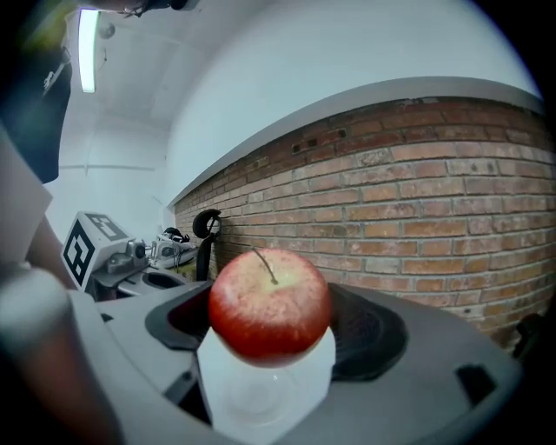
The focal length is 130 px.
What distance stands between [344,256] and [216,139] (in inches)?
33.92

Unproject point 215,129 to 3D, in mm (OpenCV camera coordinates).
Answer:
(-366, -555, 661)

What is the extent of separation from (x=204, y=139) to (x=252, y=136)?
51.9 cm

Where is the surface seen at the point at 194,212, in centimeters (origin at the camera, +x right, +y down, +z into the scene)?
(-86.9, -9.3, 127.4)

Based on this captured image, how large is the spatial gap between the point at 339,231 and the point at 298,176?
0.270 meters

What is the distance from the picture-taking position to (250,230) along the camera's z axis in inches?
28.26

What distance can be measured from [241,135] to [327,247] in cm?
59.3

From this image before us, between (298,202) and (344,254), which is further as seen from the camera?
(298,202)

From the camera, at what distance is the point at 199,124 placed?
0.824 m

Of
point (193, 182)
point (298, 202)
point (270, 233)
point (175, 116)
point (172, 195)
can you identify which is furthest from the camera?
point (175, 116)

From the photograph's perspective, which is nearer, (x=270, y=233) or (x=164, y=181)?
(x=270, y=233)

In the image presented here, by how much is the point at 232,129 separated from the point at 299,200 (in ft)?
1.564

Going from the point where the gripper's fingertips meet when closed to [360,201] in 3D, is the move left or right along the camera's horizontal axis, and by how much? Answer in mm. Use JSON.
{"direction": "right", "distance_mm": 287}

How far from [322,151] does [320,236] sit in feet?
1.070

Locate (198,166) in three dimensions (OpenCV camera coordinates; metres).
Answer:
(-0.544, -0.388, 0.812)

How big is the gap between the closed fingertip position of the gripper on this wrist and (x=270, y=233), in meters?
0.524

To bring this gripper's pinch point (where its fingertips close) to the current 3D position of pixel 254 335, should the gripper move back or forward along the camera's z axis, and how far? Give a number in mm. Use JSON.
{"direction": "back", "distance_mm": 50}

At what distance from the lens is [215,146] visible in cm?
65.2

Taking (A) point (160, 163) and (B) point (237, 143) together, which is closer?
(B) point (237, 143)

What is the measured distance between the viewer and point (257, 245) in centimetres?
69.1

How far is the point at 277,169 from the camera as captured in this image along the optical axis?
582 mm

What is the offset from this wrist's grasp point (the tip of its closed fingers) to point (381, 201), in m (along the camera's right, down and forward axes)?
(0.342, -0.116, 0.237)

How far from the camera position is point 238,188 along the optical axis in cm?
76.7

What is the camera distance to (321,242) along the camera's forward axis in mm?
476

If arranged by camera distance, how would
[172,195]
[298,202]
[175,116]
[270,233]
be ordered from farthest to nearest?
[175,116] > [172,195] > [270,233] > [298,202]

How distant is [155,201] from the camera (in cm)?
171.4

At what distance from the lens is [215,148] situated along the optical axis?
65.0cm
